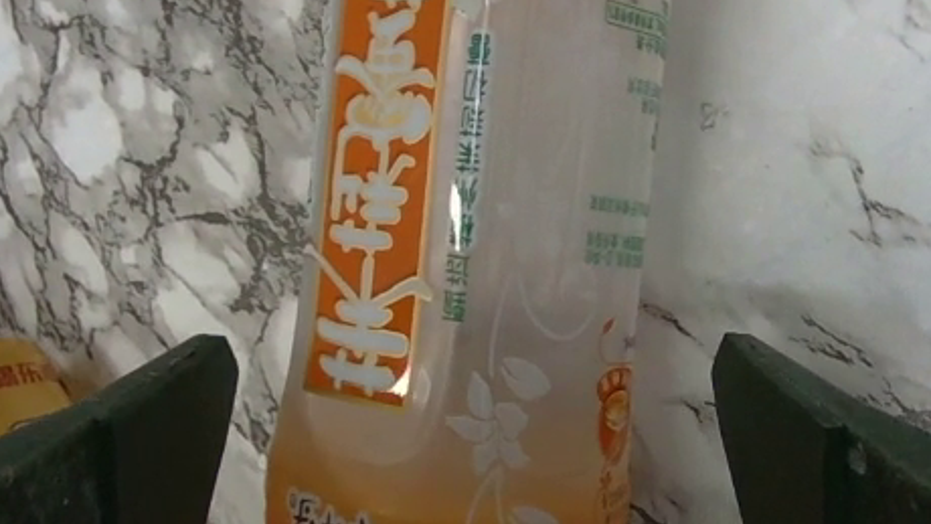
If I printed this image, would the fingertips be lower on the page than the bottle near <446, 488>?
No.
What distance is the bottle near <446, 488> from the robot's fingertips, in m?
0.027 meters.
